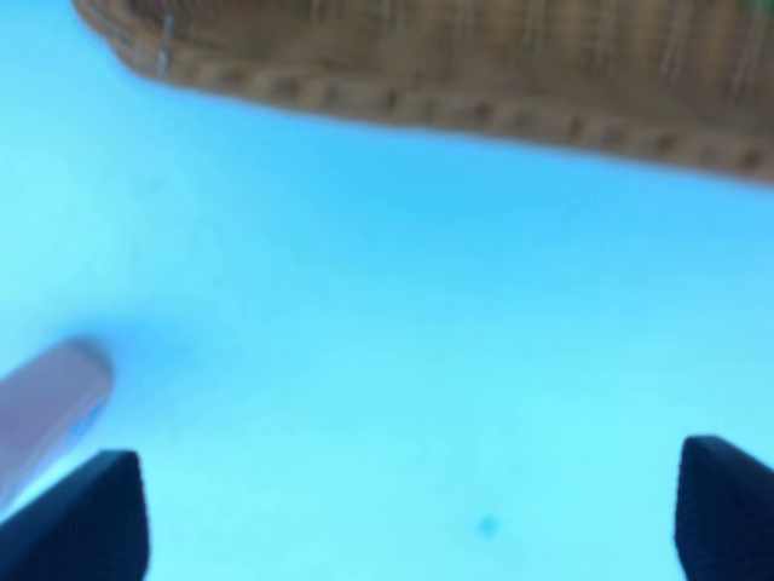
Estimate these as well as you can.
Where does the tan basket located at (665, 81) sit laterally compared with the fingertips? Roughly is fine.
9 centimeters right
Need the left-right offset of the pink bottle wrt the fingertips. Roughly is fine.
11 centimeters left
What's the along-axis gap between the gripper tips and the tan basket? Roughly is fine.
approximately 16 centimeters
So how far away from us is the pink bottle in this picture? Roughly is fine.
approximately 26 centimeters
